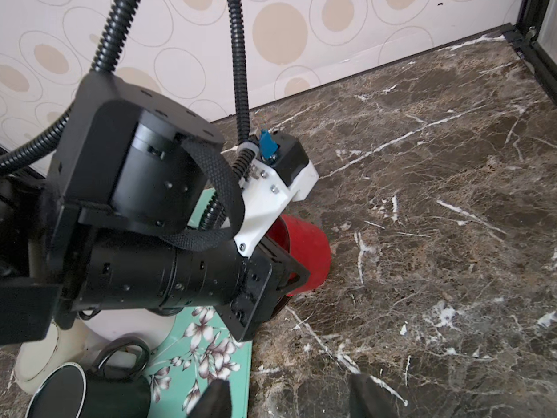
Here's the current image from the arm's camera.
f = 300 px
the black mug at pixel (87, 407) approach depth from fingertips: 0.134 meters
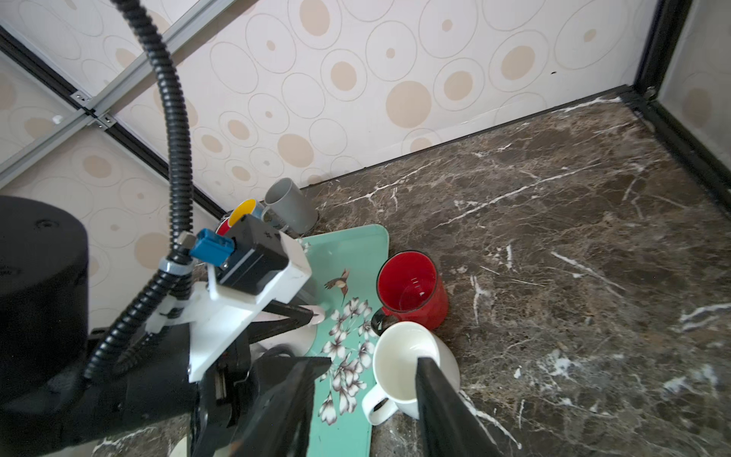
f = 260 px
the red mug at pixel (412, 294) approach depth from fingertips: 0.270 meters
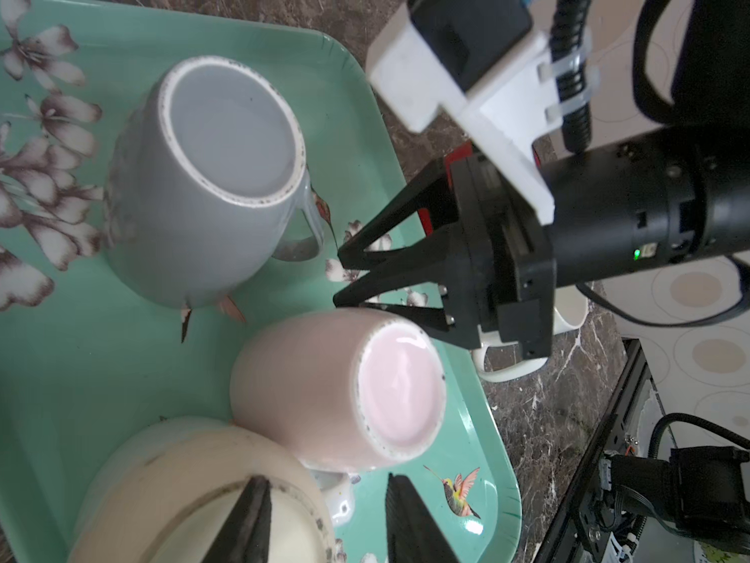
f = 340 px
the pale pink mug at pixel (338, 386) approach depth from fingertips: 0.040 meters
